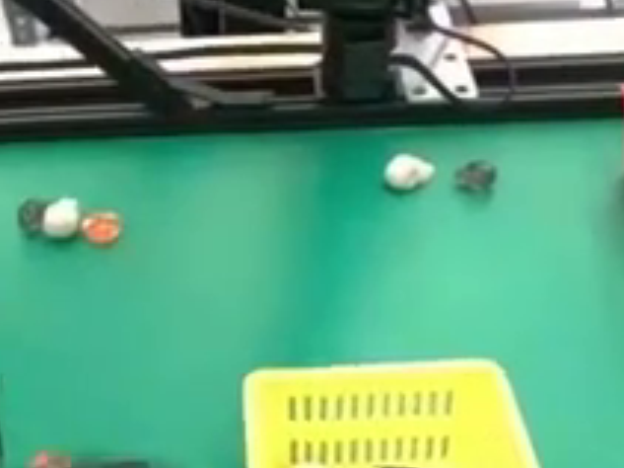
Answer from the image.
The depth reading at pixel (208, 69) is 0.81 m.
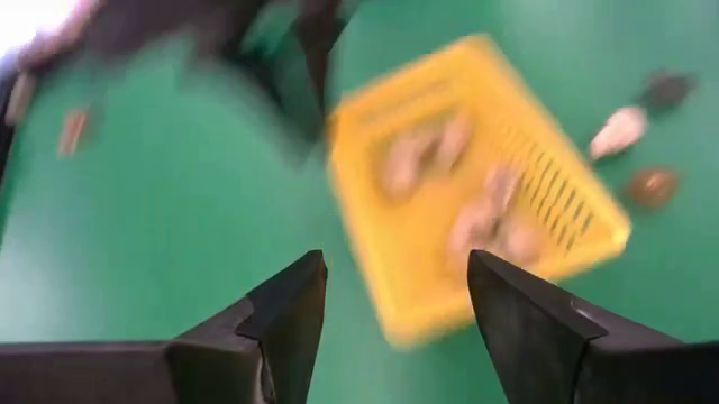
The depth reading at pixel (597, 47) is 0.26 m.
